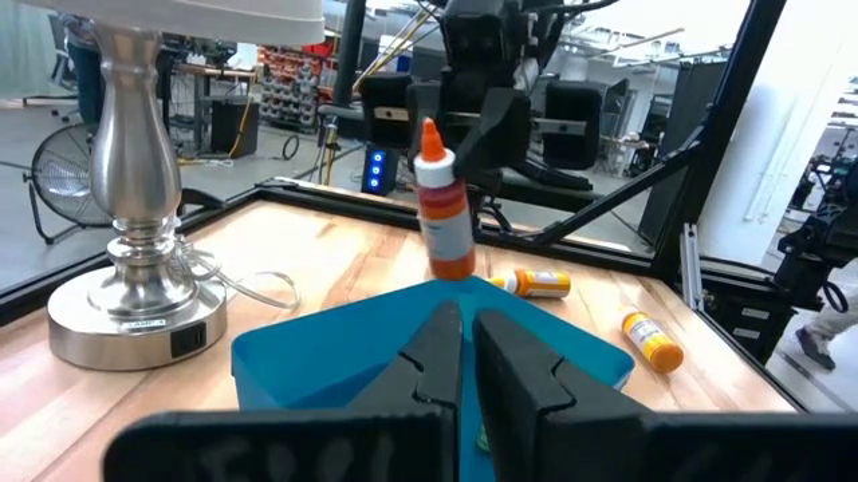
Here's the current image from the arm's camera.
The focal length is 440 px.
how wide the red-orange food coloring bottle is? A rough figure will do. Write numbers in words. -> Twenty-nine millimetres
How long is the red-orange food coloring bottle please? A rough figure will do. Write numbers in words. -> Ninety-seven millimetres
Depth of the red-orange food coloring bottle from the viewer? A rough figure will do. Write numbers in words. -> Two hundred fifty-six millimetres
